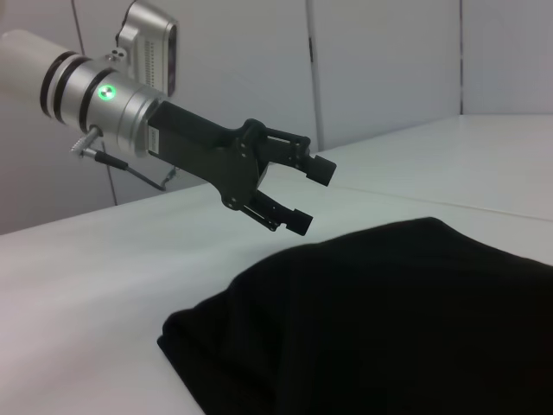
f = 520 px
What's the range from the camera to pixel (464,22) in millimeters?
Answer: 1151 millimeters
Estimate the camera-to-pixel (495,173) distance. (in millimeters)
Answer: 697 millimeters
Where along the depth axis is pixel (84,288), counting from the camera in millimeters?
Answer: 483 millimeters
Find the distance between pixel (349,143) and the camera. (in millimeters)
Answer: 1098 millimeters
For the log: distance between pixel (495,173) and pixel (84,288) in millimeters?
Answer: 524 millimeters
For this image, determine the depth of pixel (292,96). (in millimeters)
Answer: 1002 millimeters
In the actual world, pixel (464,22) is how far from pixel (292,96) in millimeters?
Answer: 448 millimeters
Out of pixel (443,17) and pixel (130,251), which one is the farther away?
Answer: pixel (443,17)
